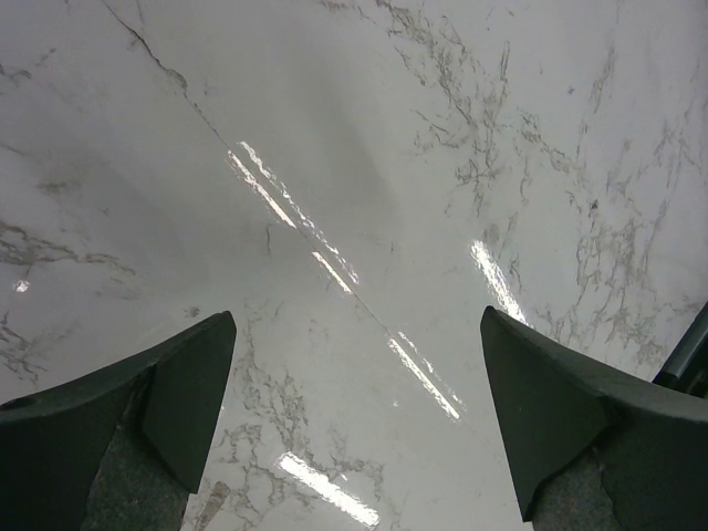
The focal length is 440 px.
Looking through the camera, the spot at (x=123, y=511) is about 3.2in away.
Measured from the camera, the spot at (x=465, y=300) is 9.6in away.
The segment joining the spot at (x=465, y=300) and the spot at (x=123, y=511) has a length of 7.7in.
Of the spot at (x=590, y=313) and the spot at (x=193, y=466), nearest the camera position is the spot at (x=193, y=466).
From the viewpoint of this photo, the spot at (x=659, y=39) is 11.1in away.
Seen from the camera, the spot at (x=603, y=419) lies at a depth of 3.0in.
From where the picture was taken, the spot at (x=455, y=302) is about 9.5in away.
